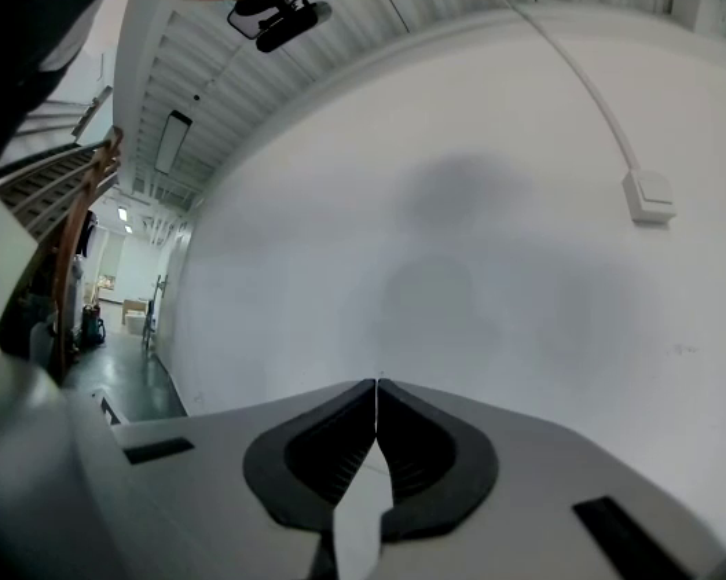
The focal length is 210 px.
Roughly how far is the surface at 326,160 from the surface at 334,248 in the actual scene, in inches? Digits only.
15
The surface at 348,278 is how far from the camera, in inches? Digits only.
21
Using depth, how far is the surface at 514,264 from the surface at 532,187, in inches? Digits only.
7
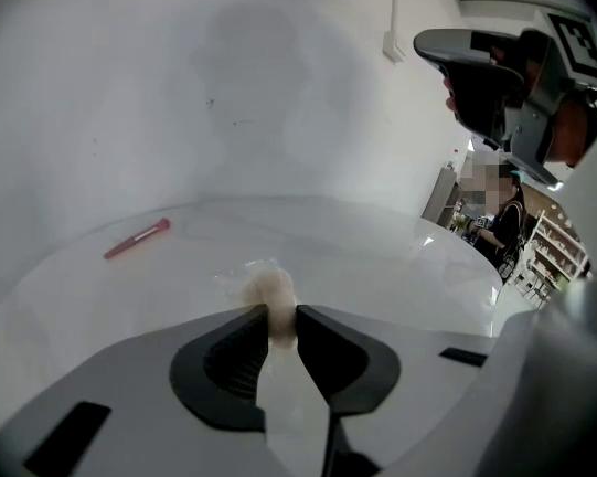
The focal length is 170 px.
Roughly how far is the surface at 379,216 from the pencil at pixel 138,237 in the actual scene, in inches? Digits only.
24
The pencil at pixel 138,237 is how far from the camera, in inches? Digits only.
7
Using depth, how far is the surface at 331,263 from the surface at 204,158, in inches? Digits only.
13
